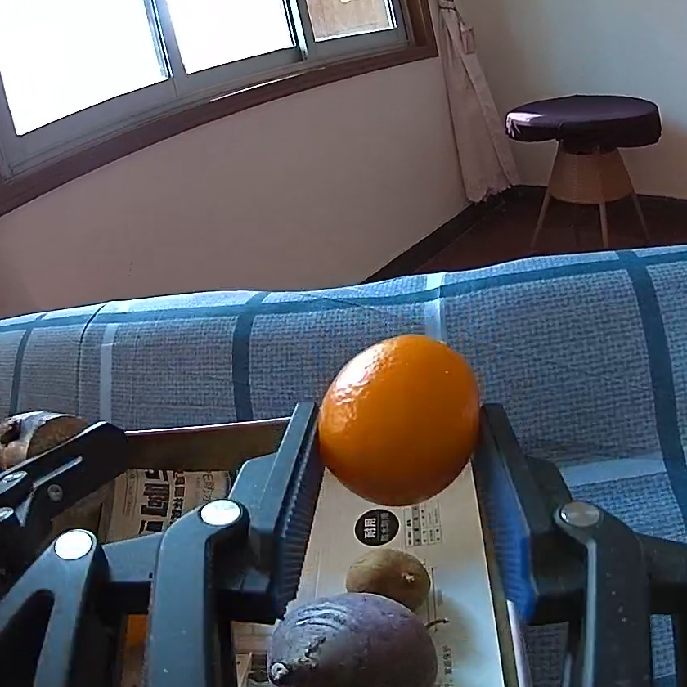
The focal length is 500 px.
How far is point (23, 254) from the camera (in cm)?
95.4
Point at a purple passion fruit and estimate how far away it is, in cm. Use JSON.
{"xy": [353, 664], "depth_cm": 10.7}
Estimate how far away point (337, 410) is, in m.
0.109
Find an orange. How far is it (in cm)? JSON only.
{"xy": [400, 420], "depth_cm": 10.4}
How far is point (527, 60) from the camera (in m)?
2.154
